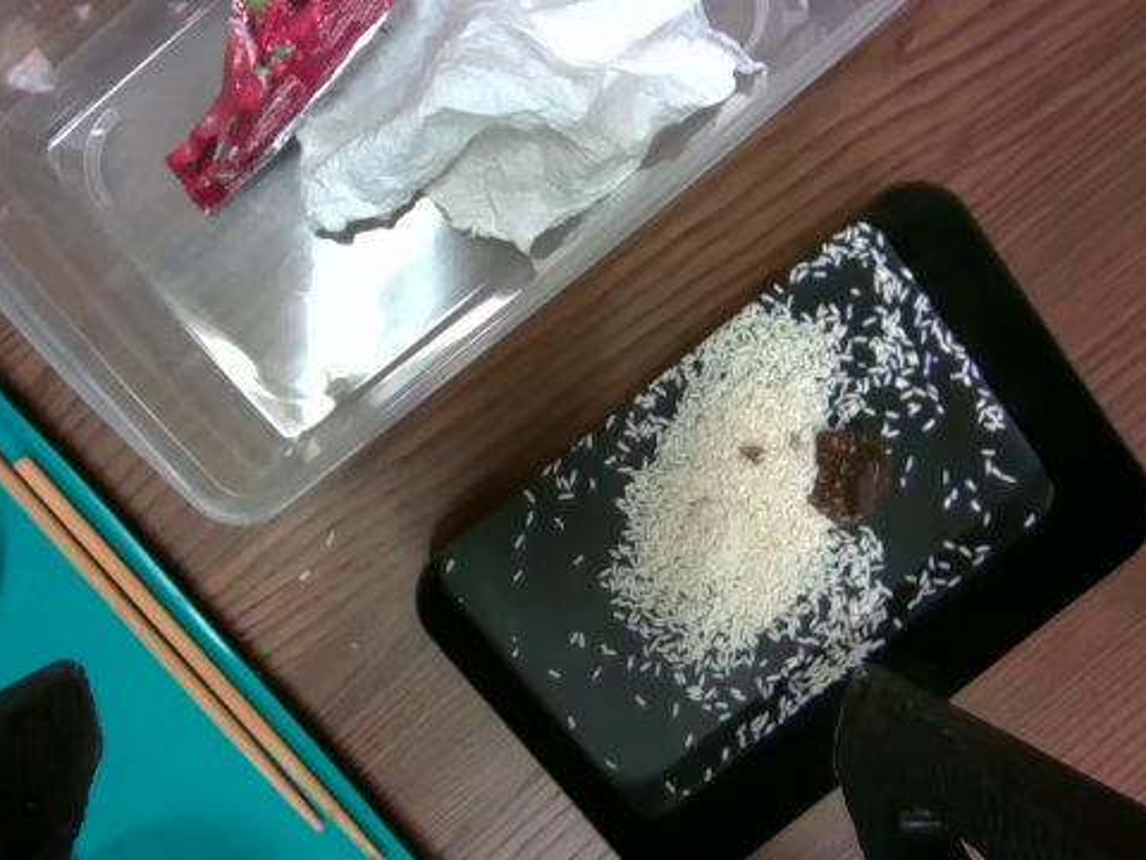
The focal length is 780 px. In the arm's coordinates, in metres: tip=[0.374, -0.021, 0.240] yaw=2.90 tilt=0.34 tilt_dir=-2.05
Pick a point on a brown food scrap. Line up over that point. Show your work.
Brown food scrap: at (848, 490)
Spot straight below the gripper: (420, 449)
Gap right in the picture ≈ 0.189 m
Gap up in the picture ≈ -0.017 m
Picture right, in the arm's axes = (cos(yaw), sin(yaw)) = (cos(2.90), sin(2.90)) = (-0.971, 0.239)
Picture up, in the arm's axes = (-sin(yaw), cos(yaw)) = (-0.239, -0.971)
Move = gap right × picture right + gap up × picture up = 0.189 × (-0.971, 0.239) + (-0.017) × (-0.239, -0.971) = (-0.179, 0.062) m
Target = tip + move = (0.374, -0.021) + (-0.179, 0.062) = (0.195, 0.041) m
Distance to move = √((-0.179)² + 0.062²) = 0.189 m
Lined up before moving (within 0.02 m)? 0.189 ≥ 0.02, so no
